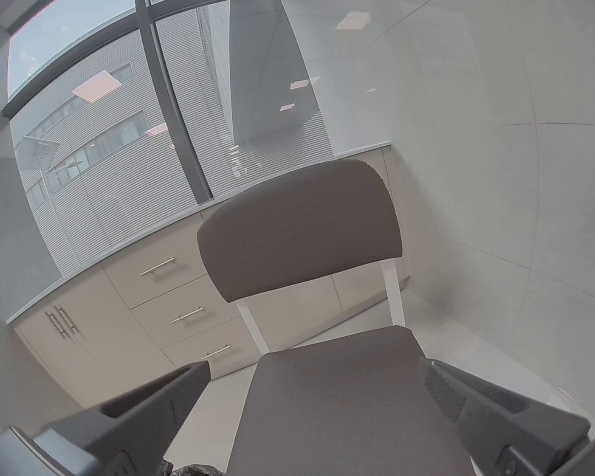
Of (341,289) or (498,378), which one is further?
(341,289)

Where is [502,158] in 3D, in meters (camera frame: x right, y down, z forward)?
(0.538, -0.222, 0.426)

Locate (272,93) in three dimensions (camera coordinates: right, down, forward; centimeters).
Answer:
(-15.6, -84.2, 116.2)

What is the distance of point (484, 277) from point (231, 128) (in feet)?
4.490

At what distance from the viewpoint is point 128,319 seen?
0.739 meters

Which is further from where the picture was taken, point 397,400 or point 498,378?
point 498,378

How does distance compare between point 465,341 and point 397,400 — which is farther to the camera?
point 465,341

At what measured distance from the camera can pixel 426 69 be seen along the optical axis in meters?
0.524

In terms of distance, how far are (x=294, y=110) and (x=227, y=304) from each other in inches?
44.33

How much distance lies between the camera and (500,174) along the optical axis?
0.451 metres

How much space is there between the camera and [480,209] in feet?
1.811

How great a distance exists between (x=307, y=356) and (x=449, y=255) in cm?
68.1

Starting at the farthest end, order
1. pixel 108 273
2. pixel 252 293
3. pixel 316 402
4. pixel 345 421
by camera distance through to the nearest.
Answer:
pixel 108 273
pixel 252 293
pixel 316 402
pixel 345 421

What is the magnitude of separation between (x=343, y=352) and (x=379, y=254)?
8.66 inches

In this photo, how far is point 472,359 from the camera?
0.615m

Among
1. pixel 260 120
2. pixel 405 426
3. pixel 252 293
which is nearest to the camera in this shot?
pixel 405 426

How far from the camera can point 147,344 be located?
0.783 metres

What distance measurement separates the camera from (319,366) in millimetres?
408

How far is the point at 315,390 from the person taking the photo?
354 millimetres

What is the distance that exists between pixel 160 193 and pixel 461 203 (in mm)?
1362

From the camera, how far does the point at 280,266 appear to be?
1.362ft

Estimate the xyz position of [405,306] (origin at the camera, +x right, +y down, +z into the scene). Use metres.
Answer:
(0.560, 0.351, 1.031)

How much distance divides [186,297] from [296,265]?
1.961 feet
